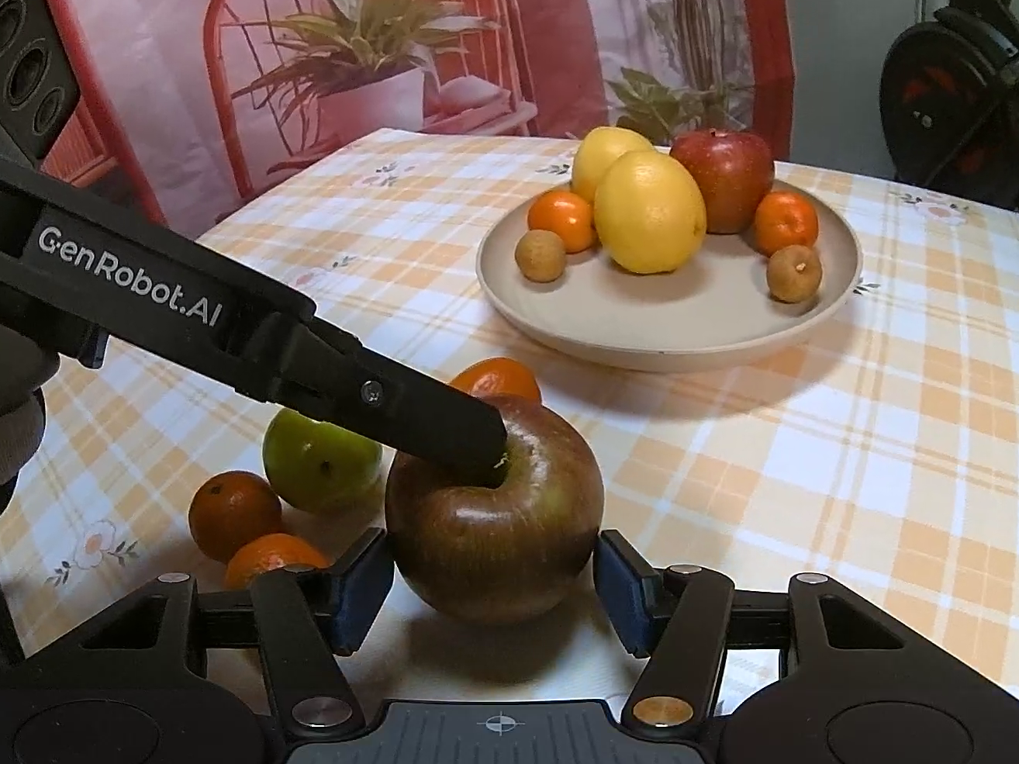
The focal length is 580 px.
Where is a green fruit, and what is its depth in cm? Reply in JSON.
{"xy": [319, 468], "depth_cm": 19.8}
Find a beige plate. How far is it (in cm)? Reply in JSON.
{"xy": [712, 314], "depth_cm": 25.2}
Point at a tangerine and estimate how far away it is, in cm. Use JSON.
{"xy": [233, 509], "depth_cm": 19.5}
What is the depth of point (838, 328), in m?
0.232
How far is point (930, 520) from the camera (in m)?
0.155
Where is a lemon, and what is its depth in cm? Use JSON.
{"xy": [647, 205], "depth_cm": 25.0}
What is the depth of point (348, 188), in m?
0.507
